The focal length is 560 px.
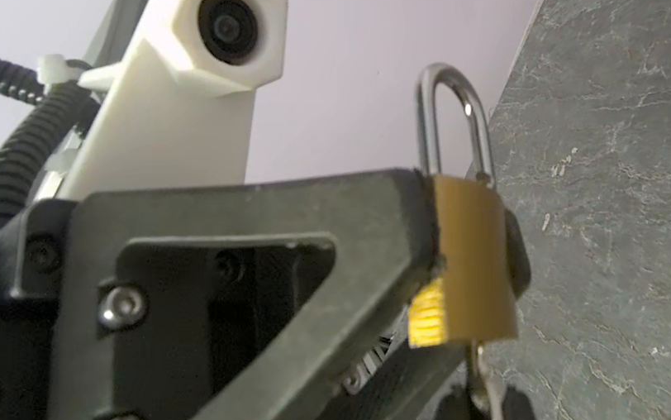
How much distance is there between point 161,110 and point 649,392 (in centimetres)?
35.6

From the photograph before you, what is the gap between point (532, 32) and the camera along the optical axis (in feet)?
1.997

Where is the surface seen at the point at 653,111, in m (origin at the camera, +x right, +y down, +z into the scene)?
(0.266, -0.075, 0.415)

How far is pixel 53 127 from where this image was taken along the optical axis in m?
0.166

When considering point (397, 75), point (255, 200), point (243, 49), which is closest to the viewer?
point (255, 200)

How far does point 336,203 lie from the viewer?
9.4 centimetres

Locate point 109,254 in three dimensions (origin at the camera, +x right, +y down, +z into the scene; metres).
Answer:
(-0.040, 0.006, 0.123)

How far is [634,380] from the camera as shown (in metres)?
0.376

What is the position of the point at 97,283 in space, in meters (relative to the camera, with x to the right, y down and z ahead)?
(-0.042, 0.011, 0.122)

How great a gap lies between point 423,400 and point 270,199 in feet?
0.149

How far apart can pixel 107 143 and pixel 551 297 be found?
0.405 meters

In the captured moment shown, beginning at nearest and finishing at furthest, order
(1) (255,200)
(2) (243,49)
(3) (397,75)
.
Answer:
(1) (255,200)
(2) (243,49)
(3) (397,75)

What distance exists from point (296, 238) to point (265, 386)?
21 mm

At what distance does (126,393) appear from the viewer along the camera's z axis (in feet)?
0.376

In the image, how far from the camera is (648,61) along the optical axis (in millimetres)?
433

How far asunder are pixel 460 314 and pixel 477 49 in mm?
620

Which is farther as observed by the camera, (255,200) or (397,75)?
(397,75)

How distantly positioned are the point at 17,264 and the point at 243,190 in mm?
46

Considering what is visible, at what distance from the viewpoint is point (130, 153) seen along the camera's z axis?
0.539 ft

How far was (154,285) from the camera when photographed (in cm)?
12.4

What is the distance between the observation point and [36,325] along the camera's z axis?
5.09 inches
